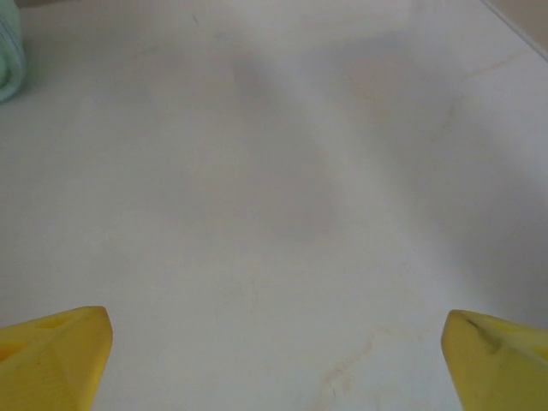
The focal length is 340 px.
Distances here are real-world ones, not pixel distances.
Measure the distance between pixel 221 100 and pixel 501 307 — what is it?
0.661 feet

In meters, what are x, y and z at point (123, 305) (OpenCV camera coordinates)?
(-0.071, 0.048, 0.160)

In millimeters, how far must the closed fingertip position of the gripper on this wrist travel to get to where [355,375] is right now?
65

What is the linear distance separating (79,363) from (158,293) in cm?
8.1

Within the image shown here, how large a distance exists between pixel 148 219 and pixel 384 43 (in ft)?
0.718

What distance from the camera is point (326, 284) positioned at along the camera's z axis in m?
0.159

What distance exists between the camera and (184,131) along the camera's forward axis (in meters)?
0.221

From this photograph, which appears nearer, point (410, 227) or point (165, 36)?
point (410, 227)

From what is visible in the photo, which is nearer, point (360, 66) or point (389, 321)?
point (389, 321)

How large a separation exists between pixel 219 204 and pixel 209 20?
0.643 feet

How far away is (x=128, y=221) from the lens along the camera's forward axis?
0.609ft

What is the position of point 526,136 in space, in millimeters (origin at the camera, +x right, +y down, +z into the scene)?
(152, -41, 200)

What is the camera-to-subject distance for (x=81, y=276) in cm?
16.9

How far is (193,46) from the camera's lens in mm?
274

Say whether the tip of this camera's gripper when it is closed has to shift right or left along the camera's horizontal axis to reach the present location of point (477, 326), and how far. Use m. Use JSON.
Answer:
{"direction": "right", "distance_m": 0.048}

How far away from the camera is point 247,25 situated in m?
0.286

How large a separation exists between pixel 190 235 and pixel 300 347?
0.258 ft

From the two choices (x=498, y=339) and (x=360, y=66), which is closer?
(x=498, y=339)

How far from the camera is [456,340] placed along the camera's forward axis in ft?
0.288

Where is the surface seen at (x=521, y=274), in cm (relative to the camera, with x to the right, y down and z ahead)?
(11.5, 3.2, 15.5)

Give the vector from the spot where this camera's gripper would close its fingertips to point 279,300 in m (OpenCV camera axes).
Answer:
(0.002, 0.010, 0.062)

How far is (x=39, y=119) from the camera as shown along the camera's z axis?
0.779ft

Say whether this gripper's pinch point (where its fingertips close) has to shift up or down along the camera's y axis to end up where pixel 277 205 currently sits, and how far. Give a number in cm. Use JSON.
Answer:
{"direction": "up", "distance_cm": 3.3}

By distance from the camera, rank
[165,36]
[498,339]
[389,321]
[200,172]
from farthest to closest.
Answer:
[165,36] → [200,172] → [389,321] → [498,339]

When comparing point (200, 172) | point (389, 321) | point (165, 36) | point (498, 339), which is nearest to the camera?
point (498, 339)

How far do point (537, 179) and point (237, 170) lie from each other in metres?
0.167

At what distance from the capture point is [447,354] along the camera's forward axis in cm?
9.3
